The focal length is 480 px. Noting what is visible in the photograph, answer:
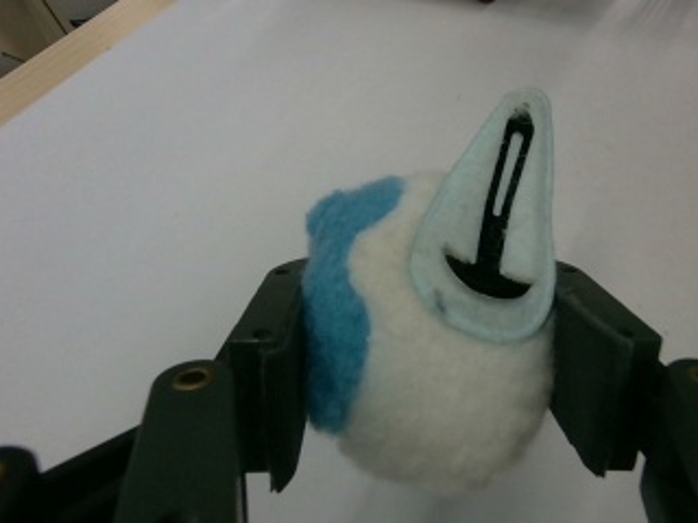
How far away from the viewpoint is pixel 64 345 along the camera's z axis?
200mm

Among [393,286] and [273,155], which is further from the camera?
[273,155]

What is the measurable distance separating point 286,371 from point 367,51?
261 millimetres

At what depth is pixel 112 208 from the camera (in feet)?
0.791

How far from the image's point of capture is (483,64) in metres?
0.269

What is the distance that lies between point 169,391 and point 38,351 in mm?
170

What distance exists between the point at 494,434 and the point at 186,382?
4.9 centimetres

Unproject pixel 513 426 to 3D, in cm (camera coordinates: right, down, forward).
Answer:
(2.8, 2.8, 7.7)

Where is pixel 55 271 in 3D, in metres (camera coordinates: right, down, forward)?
(-0.133, 0.004, 0.224)

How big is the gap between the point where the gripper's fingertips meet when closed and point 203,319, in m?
0.115

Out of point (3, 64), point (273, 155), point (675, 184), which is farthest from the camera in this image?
point (3, 64)

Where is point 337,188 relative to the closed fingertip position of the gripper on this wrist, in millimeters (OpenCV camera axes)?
(-23, -43, 116)

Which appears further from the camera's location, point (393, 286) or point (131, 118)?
point (131, 118)

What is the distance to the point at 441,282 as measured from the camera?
81 mm

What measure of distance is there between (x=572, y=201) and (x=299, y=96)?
0.159 metres

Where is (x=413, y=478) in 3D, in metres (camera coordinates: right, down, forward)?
(0.011, 0.037, 0.079)

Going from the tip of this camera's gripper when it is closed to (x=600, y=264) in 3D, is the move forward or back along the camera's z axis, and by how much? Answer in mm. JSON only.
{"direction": "forward", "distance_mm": 71}

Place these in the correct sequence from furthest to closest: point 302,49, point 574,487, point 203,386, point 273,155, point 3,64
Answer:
point 3,64, point 302,49, point 273,155, point 574,487, point 203,386

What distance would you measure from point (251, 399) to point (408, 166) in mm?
177

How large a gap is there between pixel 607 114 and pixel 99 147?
272 millimetres

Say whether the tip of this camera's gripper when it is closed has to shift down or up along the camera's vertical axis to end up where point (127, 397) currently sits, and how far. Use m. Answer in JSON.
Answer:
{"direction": "down", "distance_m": 0.044}

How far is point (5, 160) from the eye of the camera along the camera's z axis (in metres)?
0.276

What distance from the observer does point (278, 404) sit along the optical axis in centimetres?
7.2

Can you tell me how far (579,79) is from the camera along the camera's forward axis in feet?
0.820

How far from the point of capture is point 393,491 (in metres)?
0.150

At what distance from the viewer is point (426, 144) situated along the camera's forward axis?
0.237 meters

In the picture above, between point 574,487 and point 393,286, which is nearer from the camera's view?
point 393,286
